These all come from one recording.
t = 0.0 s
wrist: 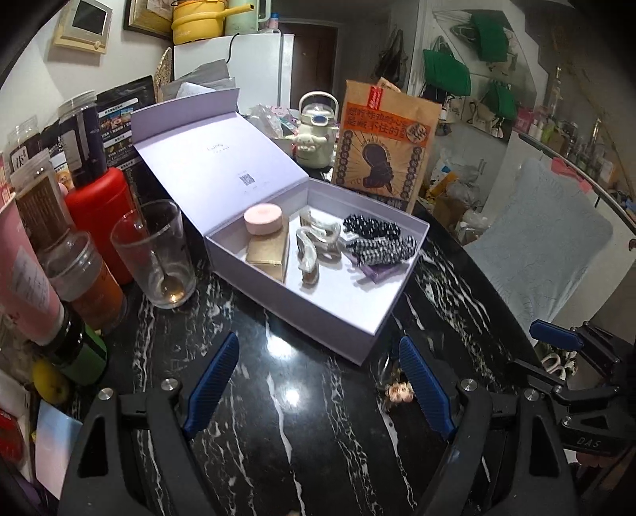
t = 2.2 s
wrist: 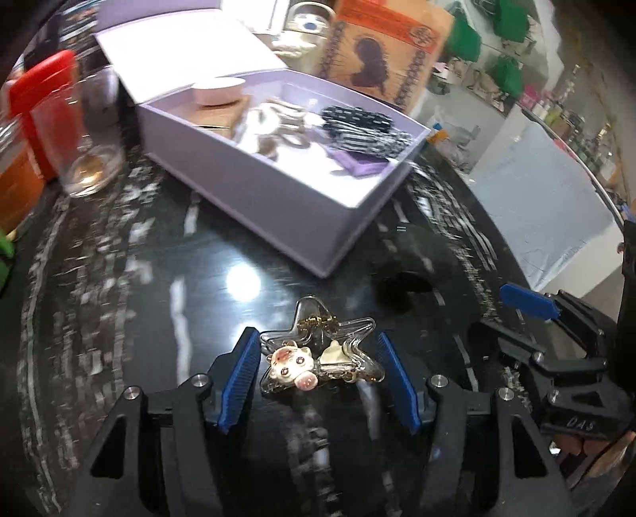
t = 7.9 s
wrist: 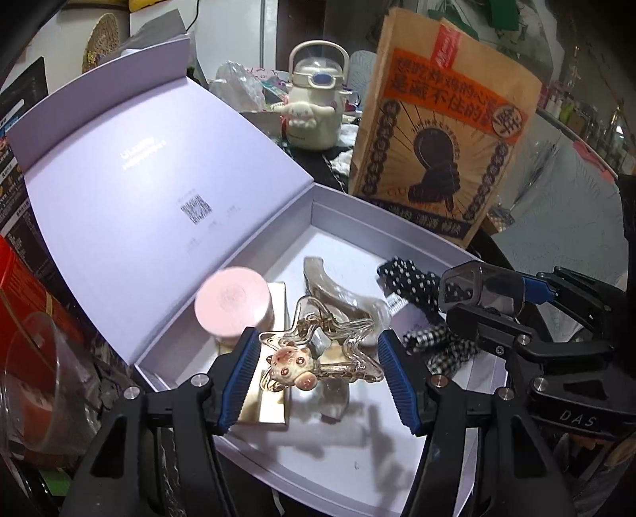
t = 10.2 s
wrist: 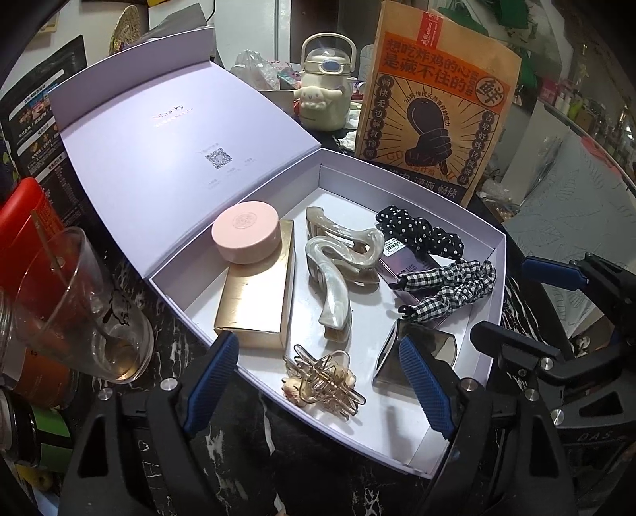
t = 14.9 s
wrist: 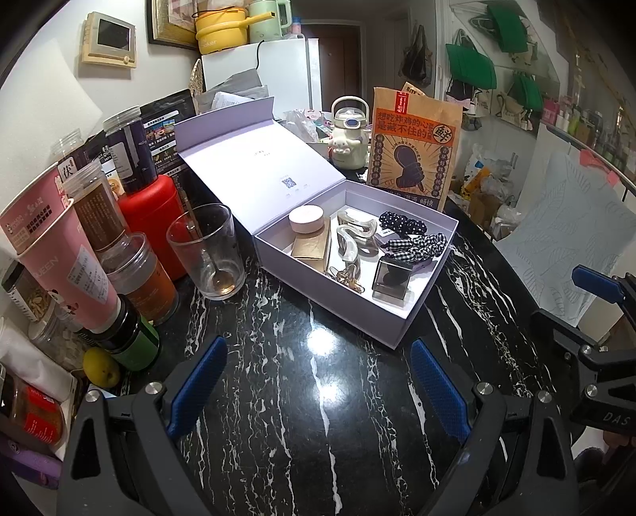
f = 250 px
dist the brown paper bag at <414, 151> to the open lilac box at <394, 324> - 298 millimeters
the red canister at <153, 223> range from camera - 272 millimeters
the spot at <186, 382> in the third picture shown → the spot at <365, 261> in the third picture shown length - 204 millimeters
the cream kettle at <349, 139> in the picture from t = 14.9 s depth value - 529 millimeters
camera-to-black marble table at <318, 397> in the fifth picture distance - 223 millimeters
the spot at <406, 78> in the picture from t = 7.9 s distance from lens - 137 millimeters
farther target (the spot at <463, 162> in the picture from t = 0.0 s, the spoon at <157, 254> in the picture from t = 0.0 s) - The spot at <463, 162> in the picture from t = 0.0 s
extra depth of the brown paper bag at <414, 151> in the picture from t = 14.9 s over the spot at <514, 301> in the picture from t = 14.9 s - 75 millimeters
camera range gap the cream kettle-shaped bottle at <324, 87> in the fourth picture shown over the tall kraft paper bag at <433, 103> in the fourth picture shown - 141 millimeters
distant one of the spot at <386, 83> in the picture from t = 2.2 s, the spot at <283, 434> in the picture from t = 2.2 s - The spot at <386, 83> in the picture from t = 2.2 s
